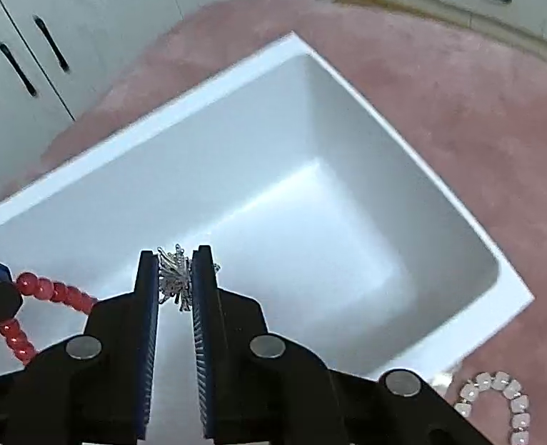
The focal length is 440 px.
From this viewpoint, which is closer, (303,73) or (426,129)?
(303,73)

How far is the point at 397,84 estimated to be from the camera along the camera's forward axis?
313 mm

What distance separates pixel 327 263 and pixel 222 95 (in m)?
0.125

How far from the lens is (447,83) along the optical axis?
303 mm

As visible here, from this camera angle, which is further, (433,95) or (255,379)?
(433,95)

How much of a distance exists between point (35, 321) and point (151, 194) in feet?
0.452

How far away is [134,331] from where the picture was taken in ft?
0.287

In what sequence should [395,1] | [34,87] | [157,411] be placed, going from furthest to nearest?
1. [395,1]
2. [34,87]
3. [157,411]

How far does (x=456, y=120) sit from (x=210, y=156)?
0.176 metres

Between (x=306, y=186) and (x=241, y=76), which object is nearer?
(x=241, y=76)

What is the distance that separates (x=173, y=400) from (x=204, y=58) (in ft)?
0.952

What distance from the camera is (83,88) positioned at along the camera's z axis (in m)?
0.842

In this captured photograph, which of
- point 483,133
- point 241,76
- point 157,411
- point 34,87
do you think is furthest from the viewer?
point 34,87

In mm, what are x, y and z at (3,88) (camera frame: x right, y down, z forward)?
(-514, -250, 698)

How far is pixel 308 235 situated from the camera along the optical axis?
0.958 feet

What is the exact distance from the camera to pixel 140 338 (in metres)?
0.086

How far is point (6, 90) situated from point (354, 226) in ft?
2.448

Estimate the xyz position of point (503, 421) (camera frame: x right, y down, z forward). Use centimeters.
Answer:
(13.7, 11.8, 21.0)

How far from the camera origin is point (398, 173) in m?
0.208

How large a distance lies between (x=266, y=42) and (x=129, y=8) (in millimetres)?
619

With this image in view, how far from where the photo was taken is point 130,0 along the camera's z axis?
808mm

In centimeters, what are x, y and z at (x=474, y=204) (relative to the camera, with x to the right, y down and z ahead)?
(13.1, -0.7, 26.3)

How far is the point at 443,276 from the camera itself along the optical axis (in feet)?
0.693
